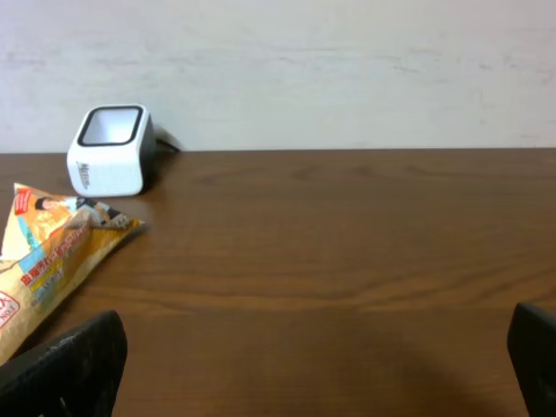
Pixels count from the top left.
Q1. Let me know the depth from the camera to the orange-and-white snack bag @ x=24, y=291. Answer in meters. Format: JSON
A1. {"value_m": 0.292}

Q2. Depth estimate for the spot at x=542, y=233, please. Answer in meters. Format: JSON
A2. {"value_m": 0.390}

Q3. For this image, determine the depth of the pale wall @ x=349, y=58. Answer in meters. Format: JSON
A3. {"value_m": 0.540}

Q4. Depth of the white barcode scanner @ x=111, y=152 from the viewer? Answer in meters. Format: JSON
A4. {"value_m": 0.482}

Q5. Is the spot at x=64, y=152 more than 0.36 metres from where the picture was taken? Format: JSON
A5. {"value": true}

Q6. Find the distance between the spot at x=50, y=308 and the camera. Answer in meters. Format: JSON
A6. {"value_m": 0.312}

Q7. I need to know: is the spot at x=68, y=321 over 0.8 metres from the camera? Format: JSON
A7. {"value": false}

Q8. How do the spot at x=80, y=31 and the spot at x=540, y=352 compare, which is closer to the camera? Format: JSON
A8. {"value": "spot at x=540, y=352"}

